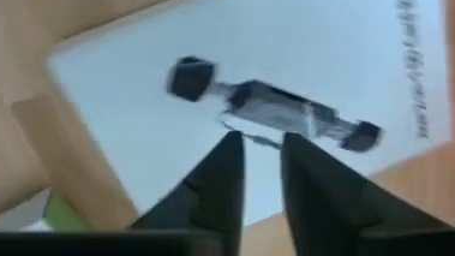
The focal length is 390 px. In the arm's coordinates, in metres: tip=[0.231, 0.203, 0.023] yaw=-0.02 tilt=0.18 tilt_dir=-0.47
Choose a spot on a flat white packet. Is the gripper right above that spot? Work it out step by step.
Flat white packet: at (294, 52)
Going straight down, the gripper lands at: (251, 110)
Error right in the picture ≈ 0.014 m
Error up in the picture ≈ 0.020 m
Picture right, in the arm's axes = (cos(yaw), sin(yaw)) = (cos(-0.02), sin(-0.02)) = (1.000, -0.020)
Picture up, in the arm's axes = (-sin(yaw), cos(yaw)) = (0.020, 1.000)
Move = error right × picture right + error up × picture up = 0.014 × (1.000, -0.020) + 0.020 × (0.020, 1.000) = (0.014, 0.020) m
Target = tip + move = (0.231, 0.203) + (0.014, 0.020) = (0.245, 0.223) m
Length of the move = √(0.014² + 0.020²) = 0.024 m
Lined up (within 0.02 m)? 0.024 ≥ 0.02, so no
